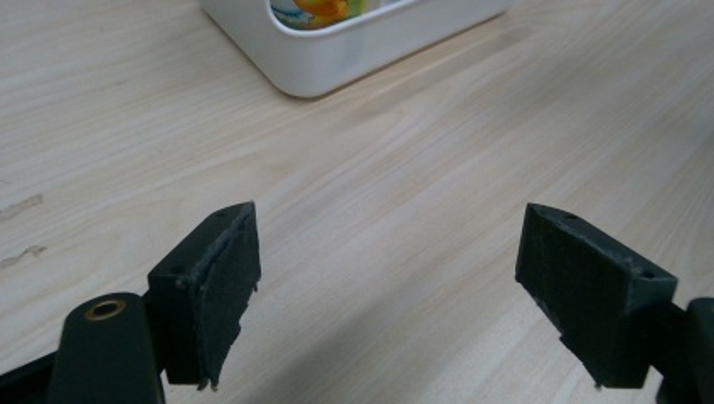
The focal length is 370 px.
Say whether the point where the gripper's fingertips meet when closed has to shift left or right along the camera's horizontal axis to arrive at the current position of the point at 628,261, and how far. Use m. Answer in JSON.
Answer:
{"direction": "right", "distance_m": 0.042}

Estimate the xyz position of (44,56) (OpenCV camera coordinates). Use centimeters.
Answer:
(-18.4, -8.6, 21.4)

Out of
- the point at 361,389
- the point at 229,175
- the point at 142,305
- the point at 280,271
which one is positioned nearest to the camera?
the point at 142,305

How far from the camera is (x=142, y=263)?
15.9 centimetres

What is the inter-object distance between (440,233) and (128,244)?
14.5 centimetres

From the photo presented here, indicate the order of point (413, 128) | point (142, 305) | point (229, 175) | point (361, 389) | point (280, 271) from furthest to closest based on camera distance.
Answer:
point (413, 128)
point (229, 175)
point (280, 271)
point (361, 389)
point (142, 305)

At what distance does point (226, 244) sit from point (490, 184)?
0.163 metres

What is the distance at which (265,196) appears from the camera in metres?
0.182

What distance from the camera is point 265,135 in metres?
0.202

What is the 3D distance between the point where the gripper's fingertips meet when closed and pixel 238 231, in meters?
0.048

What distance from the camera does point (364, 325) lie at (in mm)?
156

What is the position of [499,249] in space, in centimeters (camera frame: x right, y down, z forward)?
(7.1, 2.4, 18.2)

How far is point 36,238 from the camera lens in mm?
159

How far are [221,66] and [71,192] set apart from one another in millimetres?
109

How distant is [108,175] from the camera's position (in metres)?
0.178

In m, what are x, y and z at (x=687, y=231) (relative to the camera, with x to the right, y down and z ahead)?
(0.183, 0.016, 0.201)

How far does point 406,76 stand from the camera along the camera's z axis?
0.240 metres

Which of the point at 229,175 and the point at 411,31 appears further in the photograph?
the point at 411,31

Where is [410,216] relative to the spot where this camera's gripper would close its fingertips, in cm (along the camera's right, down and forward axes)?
(1.7, 0.0, 7.3)

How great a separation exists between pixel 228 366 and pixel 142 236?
0.071 meters

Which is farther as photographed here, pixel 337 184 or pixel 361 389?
pixel 337 184

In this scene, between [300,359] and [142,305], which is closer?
[142,305]

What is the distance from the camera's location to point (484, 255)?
0.179m

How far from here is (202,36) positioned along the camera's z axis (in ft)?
0.779

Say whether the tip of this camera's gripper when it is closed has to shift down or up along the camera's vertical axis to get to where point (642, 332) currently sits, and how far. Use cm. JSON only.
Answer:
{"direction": "down", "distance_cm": 1.7}

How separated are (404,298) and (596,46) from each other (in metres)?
0.262

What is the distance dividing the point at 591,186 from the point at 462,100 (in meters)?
0.092
